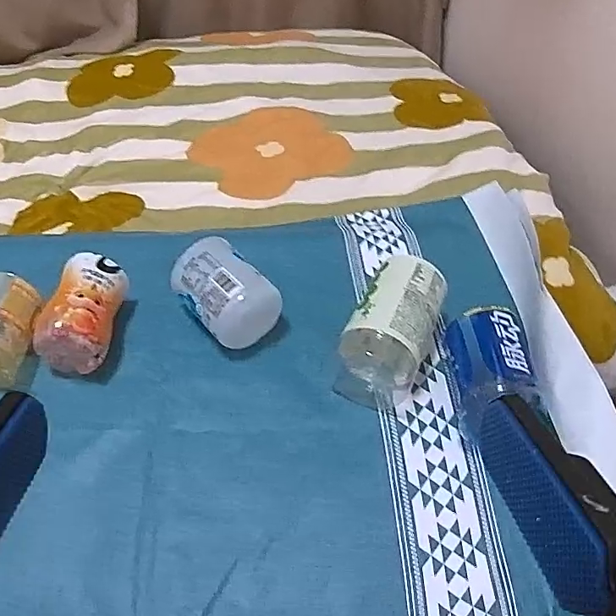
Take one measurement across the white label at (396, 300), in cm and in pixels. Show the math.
Physical span ~ 5.8 cm
Endpoints: (367, 290), (438, 315)
Apparent span = sqrt((438 - 367)**2 + (315 - 290)**2) = 75 px
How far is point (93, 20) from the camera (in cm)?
131.2
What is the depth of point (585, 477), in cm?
7.2
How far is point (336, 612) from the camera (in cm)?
26.4
